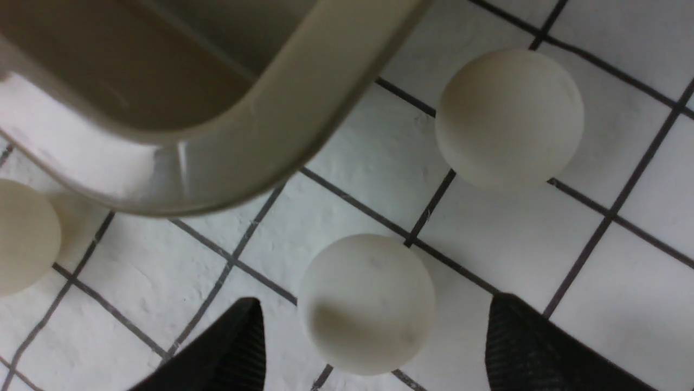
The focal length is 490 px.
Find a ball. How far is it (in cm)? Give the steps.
Position in the image: (509, 114)
Opposite edges: (435, 120), (583, 120)
Apparent size = 583 - 435 = 148 px
Physical size ~ 4.0 cm
Depth = focal length * physical size / apparent size = 490 * 4.0 / 148 = 13.2 cm
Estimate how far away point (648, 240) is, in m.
0.15
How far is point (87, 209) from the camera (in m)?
0.18
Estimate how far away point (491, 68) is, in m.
0.14
